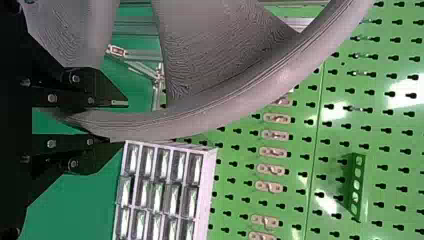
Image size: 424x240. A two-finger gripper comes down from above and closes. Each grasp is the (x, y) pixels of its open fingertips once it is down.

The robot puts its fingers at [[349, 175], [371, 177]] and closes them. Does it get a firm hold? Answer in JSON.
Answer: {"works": true}

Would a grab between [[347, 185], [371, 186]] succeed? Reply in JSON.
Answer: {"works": true}

